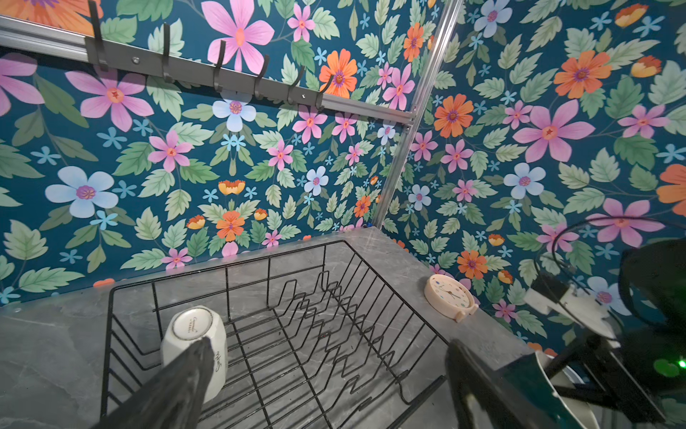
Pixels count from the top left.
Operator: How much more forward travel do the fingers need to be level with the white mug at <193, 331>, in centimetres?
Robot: 15.2 centimetres
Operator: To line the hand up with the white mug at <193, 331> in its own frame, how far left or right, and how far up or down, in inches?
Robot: left 6.7 inches, then down 6.7 inches
